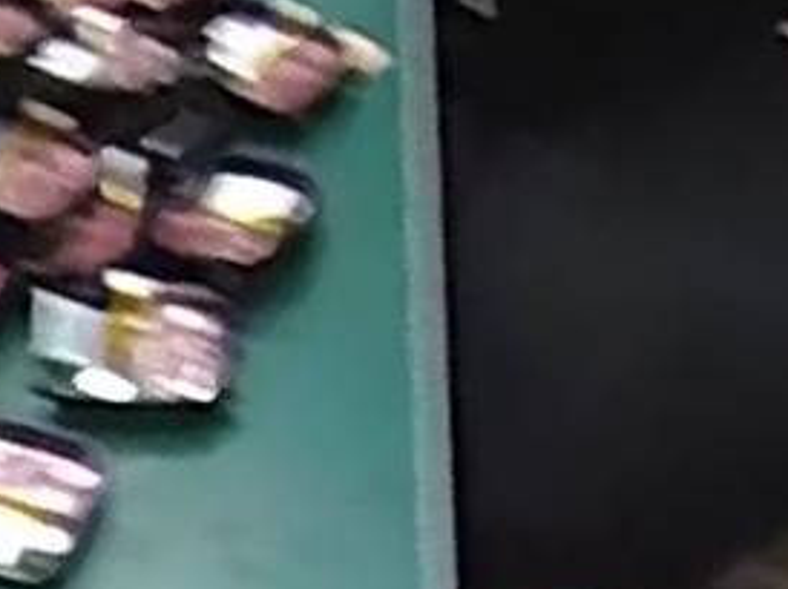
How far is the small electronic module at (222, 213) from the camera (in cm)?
50.3
